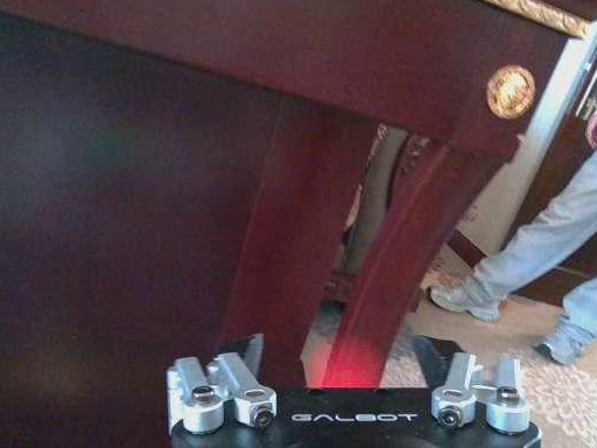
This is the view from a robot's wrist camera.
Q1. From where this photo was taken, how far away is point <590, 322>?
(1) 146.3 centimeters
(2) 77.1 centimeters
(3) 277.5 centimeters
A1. 1

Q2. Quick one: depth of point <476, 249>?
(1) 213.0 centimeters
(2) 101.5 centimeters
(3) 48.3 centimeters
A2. 1

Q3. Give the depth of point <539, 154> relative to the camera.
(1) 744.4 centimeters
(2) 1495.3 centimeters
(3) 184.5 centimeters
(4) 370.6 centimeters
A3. 3

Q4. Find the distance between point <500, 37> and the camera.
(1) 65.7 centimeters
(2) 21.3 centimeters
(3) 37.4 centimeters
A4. 3

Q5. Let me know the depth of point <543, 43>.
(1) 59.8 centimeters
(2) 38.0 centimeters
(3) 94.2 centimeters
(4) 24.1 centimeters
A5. 2

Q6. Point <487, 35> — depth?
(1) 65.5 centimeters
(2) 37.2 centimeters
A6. 2

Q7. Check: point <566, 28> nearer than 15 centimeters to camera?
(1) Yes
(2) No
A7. 2

